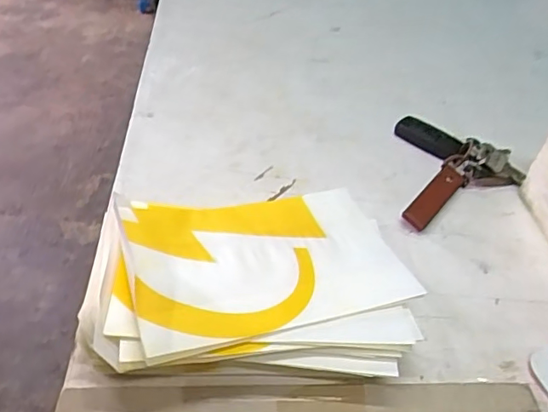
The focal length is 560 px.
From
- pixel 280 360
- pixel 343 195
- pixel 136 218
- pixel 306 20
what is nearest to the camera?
pixel 280 360

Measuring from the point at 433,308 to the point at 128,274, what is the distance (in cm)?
20.4

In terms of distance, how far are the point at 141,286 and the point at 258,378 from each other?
3.51 inches

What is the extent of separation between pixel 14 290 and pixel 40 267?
74mm

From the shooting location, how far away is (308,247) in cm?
37.5

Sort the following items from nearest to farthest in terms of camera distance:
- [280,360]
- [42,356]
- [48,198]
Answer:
1. [280,360]
2. [42,356]
3. [48,198]

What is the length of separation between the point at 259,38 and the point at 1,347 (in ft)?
2.781

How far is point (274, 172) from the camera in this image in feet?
1.579

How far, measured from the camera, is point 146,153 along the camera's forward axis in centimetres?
49.2

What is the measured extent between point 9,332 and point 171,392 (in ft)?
3.163

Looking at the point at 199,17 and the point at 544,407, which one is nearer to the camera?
the point at 544,407

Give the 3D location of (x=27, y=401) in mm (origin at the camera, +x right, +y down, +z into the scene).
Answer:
(-460, 365, 1037)

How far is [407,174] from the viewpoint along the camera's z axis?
48.1cm

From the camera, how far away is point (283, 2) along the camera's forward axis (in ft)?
2.389

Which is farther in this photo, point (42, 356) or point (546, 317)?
point (42, 356)

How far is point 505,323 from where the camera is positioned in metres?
0.376

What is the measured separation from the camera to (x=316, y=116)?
21.41 inches

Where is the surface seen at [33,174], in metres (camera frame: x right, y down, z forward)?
(-0.688, -0.089, 1.589)

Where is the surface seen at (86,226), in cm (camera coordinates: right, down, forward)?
(-46.6, 5.0, 137.9)

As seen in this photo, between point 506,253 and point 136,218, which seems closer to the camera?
point 136,218

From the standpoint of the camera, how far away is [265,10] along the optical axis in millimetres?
701

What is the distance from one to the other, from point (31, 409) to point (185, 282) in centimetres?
86.2

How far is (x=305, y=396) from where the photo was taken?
32.8cm
